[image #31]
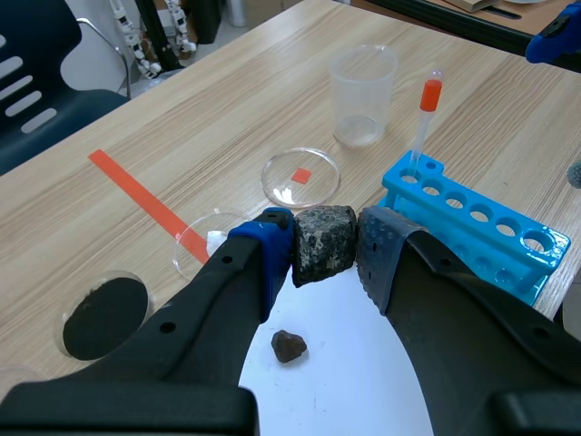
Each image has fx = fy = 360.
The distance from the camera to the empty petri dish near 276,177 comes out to 0.43 m.
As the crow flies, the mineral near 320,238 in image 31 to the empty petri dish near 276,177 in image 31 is 0.30 m.
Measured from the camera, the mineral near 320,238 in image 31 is 0.14 m away.
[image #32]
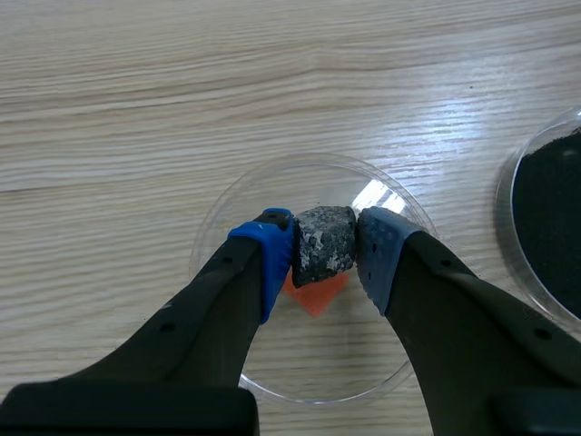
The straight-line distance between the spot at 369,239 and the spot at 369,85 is 0.07 m.
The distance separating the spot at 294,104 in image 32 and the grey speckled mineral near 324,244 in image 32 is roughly 0.06 m.
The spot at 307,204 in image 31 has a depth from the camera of 0.40 m.
